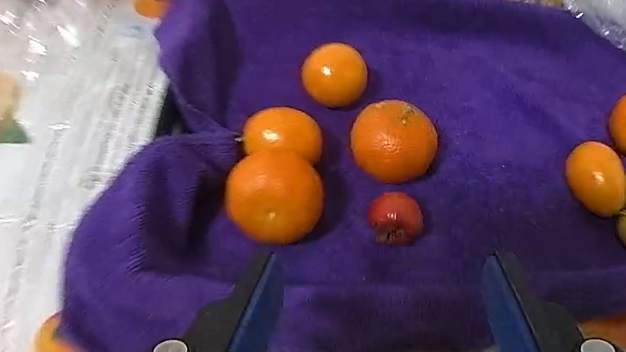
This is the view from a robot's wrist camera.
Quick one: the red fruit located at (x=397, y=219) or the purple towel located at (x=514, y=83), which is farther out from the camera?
The purple towel
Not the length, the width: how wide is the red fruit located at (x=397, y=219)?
2.4cm
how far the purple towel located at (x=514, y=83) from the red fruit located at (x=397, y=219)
14.7cm
